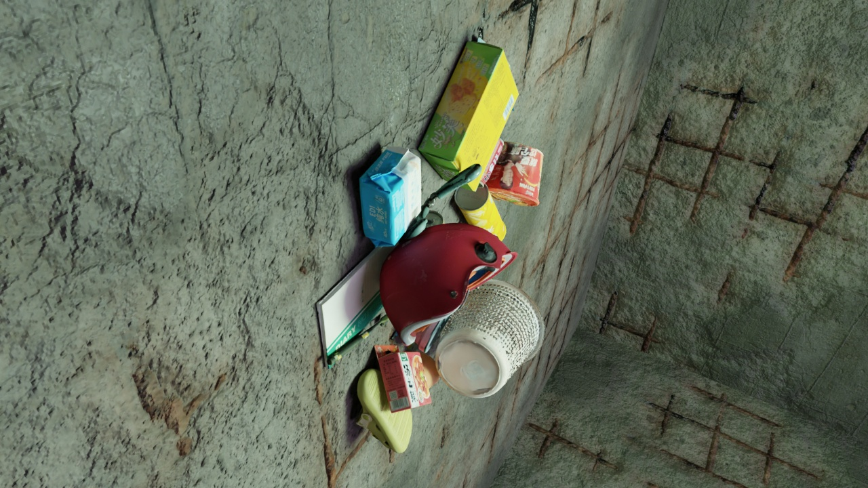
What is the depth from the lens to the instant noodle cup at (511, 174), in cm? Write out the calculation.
Edges: (516, 143), (516, 205)
True size across the line of sight ≈ 13.0 cm
Size in pixels = 205 − 143 = 62 px
Focal length ≈ 620 px
Distance from the camera = focal length × true size ÷ size in pixels = 620 × 13.0 ÷ 62 = 130.0 cm
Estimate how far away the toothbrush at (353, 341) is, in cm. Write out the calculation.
Edges: (327, 365), (386, 315)
True size across the line of sight ≈ 12.9 cm
Size in pixels = √((386 − 327)² + (365 − 315)²) = 77 px
Distance from the camera = focal length × true size ÷ size in pixels = 620 × 12.9 ÷ 77 = 103.9 cm
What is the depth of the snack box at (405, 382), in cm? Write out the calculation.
Edges: (395, 345), (395, 412)
True size across the line of sight ≈ 12.5 cm
Size in pixels = 412 − 345 = 67 px
Distance from the camera = focal length × true size ÷ size in pixels = 620 × 12.5 ÷ 67 = 115.7 cm
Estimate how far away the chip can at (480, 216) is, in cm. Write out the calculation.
Edges: (477, 188), (503, 240)
True size across the line of sight ≈ 12.1 cm
Size in pixels = √((503 − 477)² + (240 − 188)²) = 58 px
Distance from the camera = focal length × true size ÷ size in pixels = 620 × 12.1 ÷ 58 = 129.3 cm
